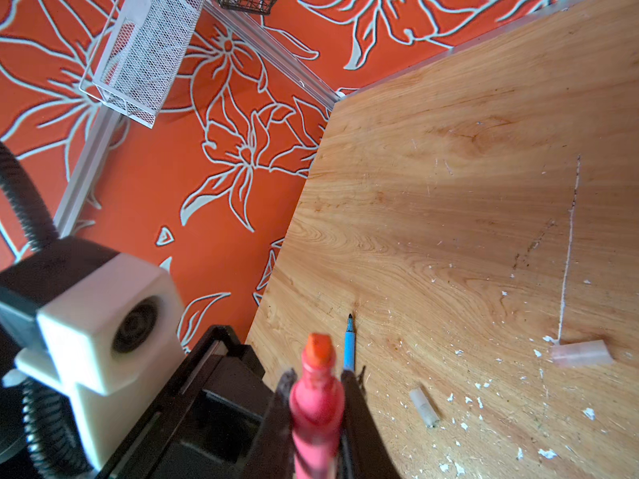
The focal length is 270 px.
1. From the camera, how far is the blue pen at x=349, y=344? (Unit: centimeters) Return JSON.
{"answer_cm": 40.3}
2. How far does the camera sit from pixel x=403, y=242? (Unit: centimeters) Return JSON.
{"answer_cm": 39.8}
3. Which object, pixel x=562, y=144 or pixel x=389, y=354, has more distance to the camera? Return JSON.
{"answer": "pixel x=389, y=354"}
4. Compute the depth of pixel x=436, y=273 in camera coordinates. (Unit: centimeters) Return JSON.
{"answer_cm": 34.3}
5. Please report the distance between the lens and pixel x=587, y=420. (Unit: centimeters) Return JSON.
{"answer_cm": 21.0}
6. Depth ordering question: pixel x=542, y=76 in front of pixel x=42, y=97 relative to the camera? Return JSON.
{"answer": true}
